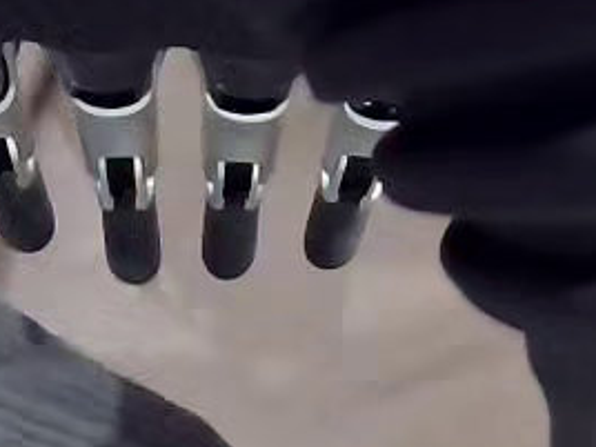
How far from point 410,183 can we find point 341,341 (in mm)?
241

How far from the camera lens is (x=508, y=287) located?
0.070m

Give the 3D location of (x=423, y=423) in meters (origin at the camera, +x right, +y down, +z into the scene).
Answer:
(0.065, 0.103, 0.337)

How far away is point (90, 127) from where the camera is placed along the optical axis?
142 millimetres

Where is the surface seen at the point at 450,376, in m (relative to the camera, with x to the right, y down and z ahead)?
(0.068, 0.069, 0.297)

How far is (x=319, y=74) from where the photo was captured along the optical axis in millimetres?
70

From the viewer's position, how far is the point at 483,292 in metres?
0.074

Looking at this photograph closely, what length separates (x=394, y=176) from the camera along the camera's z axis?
71mm

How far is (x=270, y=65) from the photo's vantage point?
122 mm

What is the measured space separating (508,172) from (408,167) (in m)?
0.011

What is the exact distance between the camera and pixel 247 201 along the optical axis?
0.542 feet

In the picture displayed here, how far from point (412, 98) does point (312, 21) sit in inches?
0.45

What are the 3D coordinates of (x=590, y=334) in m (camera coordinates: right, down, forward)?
(0.028, 0.011, 0.066)

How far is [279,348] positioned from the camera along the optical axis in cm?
32.3

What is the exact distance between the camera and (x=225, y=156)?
15.1cm

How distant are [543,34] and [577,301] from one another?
24mm
